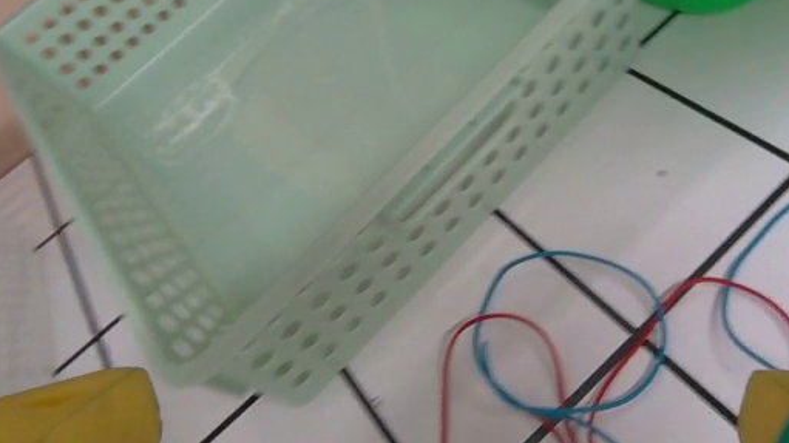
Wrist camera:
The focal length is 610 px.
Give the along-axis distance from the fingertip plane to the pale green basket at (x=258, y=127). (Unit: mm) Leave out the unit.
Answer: 280
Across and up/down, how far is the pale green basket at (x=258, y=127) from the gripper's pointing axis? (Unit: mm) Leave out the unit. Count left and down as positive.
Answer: [+115, +68]
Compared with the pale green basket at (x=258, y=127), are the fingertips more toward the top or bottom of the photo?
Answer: bottom
